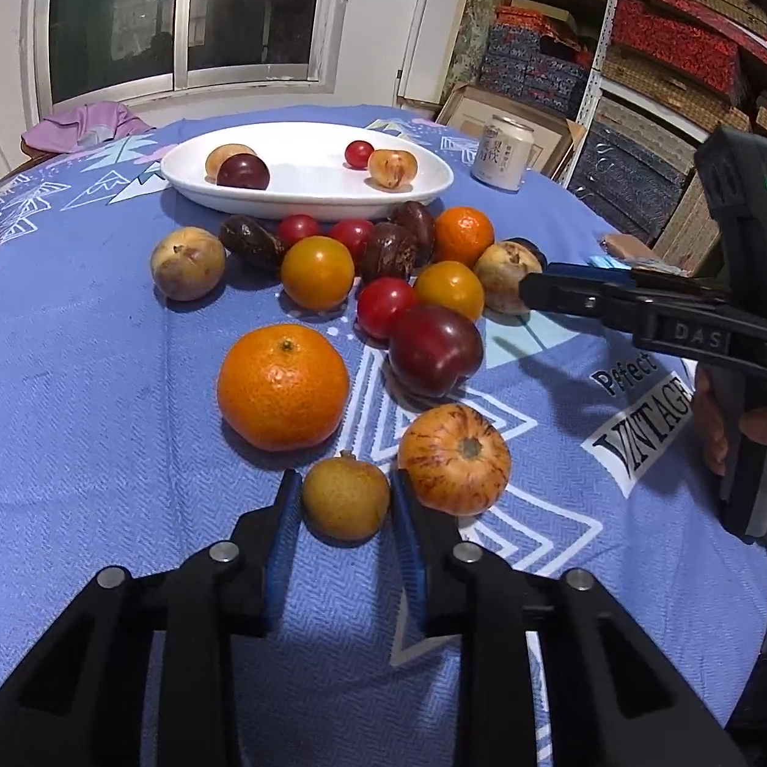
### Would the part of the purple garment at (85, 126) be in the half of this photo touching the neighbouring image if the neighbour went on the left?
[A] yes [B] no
[A] yes

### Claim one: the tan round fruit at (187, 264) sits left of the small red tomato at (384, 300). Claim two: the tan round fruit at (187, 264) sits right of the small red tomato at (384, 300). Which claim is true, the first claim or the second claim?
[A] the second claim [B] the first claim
[B] the first claim

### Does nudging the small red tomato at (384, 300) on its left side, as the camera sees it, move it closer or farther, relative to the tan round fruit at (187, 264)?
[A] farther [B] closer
[A] farther

